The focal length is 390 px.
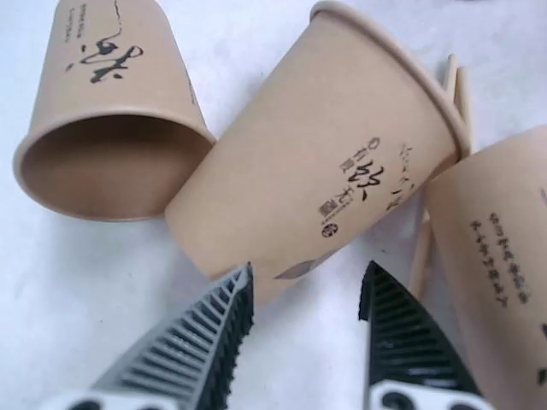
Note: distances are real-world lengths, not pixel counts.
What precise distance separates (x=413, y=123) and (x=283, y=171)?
0.128 feet

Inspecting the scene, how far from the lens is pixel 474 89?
0.555ft

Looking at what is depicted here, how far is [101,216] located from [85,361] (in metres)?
0.07

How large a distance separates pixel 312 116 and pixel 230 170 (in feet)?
0.11

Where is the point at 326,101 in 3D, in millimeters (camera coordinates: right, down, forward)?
(16, -31, 110)

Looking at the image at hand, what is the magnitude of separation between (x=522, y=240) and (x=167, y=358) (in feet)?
0.30

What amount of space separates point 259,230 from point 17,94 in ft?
0.75

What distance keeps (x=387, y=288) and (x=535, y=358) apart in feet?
0.12

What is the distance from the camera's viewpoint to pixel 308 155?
0.11m

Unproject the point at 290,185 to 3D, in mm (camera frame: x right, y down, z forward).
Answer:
(5, -7, 118)

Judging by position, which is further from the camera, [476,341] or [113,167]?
[113,167]

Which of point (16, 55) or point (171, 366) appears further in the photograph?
point (16, 55)

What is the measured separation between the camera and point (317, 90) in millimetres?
111

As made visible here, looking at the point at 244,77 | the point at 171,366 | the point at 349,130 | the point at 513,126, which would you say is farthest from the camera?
the point at 244,77

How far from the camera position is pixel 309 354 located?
160mm

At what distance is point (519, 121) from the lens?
155 millimetres

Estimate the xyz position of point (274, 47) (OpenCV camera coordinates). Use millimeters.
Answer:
(1, -88, 211)

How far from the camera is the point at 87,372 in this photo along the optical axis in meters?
0.19

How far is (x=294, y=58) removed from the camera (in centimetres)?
12.1

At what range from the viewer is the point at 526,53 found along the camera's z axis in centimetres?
16.4

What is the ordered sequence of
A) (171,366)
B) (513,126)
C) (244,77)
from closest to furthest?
(171,366) < (513,126) < (244,77)

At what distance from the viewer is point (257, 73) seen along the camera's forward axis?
210 mm
